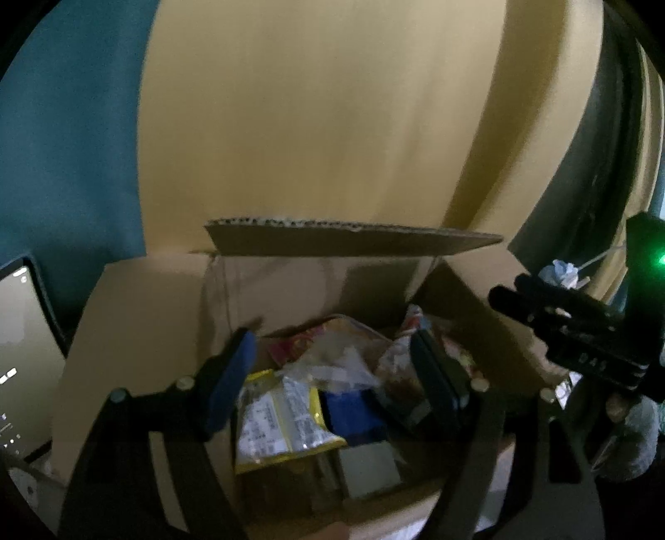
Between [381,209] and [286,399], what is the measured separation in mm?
207

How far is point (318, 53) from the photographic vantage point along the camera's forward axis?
0.13 m

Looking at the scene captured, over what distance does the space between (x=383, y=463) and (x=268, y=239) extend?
220mm

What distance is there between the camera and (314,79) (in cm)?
14.3

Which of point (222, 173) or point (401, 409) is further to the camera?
point (401, 409)

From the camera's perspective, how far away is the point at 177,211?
177 mm

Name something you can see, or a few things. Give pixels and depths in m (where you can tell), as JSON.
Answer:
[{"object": "yellow packet", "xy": [282, 419], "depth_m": 0.170}, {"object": "clear bag", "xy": [333, 357]}]

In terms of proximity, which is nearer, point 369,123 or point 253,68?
point 253,68

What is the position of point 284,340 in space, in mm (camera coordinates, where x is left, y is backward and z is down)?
(57, -298, 88)

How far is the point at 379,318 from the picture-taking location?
1.156 ft

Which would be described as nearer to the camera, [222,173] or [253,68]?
[253,68]

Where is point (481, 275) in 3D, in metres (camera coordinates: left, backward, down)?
(-0.189, -0.280, 0.008)

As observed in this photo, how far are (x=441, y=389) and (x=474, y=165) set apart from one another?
0.29 metres

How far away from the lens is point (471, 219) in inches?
11.12

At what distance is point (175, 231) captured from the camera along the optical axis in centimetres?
18.9

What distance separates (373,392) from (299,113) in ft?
0.80

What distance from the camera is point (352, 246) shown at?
8.54 inches

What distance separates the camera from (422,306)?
0.34m
